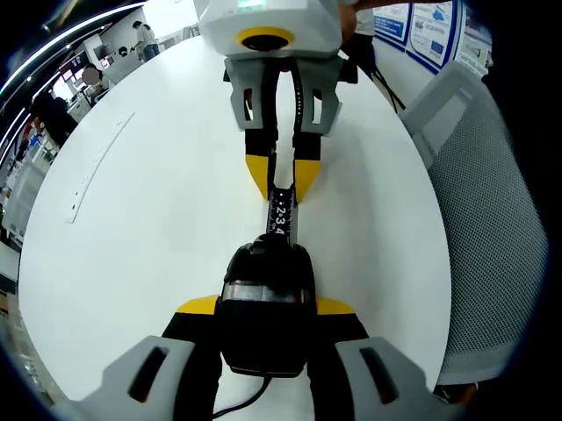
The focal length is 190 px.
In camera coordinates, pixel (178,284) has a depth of 14cm.
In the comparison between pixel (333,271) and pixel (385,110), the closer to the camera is pixel (333,271).
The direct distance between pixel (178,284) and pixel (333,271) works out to 14cm.
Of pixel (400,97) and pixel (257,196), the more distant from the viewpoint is pixel (400,97).
